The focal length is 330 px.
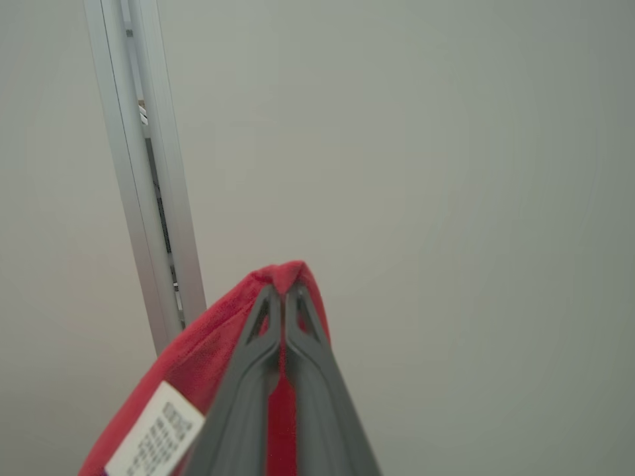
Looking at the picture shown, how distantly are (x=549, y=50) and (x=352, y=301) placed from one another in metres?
0.359

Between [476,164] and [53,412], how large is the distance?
0.616 metres

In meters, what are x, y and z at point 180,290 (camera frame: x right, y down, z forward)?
(-0.168, 0.064, 0.382)

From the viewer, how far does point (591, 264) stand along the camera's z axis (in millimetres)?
454

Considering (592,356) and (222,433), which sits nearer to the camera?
(222,433)

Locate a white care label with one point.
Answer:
[156,432]

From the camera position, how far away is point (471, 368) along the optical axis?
453 mm

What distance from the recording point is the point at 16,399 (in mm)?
356

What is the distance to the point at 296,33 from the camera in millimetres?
350

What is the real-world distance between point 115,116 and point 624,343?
0.718m

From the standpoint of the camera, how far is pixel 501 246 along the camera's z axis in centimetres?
43.2

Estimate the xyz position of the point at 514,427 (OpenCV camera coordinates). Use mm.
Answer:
(285, 274, 476)

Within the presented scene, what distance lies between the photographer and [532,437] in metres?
0.483

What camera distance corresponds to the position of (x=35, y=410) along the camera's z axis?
362 millimetres

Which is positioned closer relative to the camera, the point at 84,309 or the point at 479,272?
the point at 84,309

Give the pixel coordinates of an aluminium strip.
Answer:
(146, 199)

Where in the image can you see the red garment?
(226, 336)

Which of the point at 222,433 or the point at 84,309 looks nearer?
the point at 222,433

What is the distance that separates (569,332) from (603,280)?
0.080m

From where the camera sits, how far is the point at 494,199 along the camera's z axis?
42.1 cm
